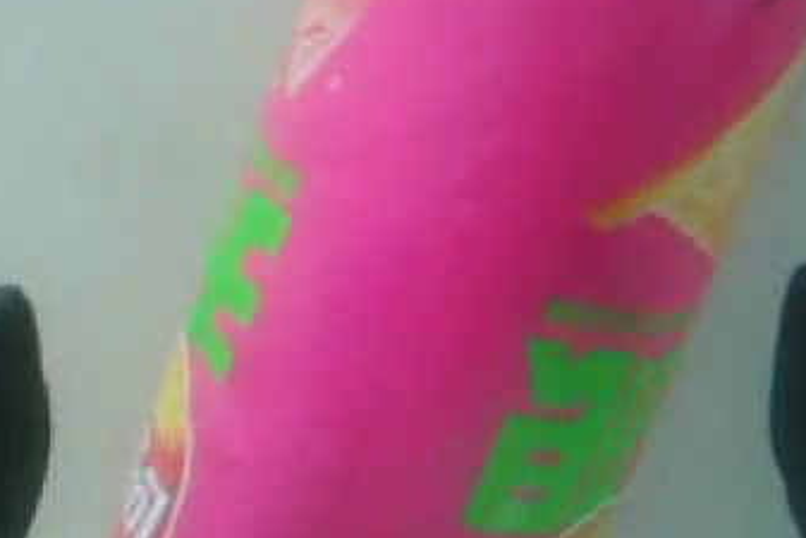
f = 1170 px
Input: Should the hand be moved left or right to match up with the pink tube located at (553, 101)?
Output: Right.
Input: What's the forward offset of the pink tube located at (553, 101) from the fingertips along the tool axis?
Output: Approx. 0.9 cm.
